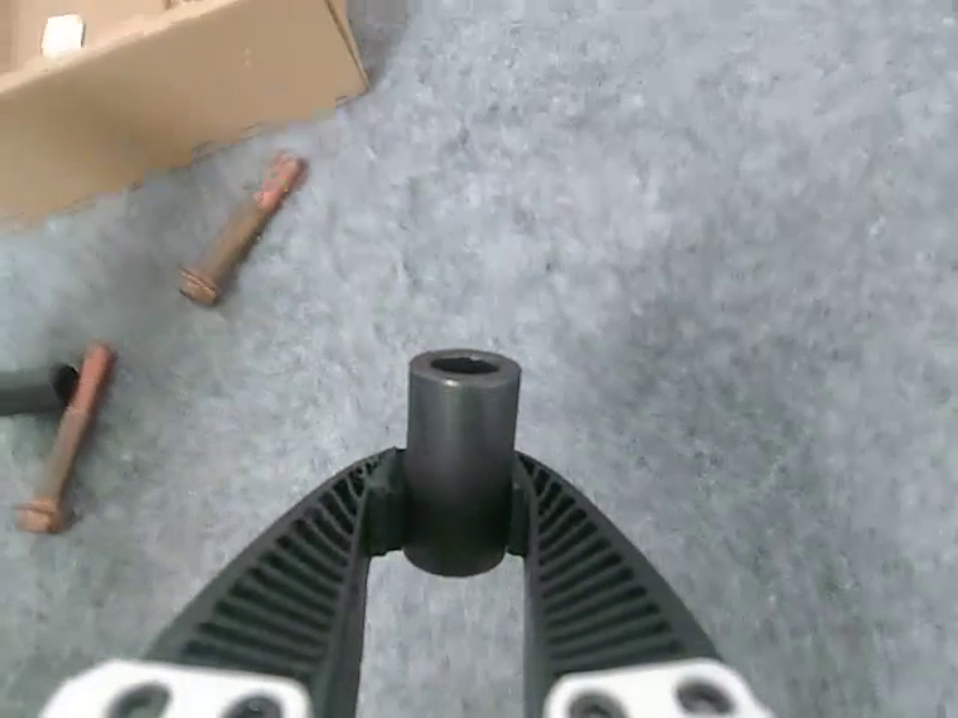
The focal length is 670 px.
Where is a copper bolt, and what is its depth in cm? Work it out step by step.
Pixel: (204, 277)
Edges: (190, 298), (289, 154)
Size in pixels = sqrt((289 - 190)^2 + (298 - 154)^2) = 175 px
Real size ≈ 7.5 cm
Distance = focal length * real size / size in pixels = 670 * 7.5 / 175 = 28.7 cm
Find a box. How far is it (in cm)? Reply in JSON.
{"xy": [171, 78], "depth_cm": 26.4}
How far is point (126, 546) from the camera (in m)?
0.25
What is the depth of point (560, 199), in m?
0.27
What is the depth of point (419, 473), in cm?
11.9
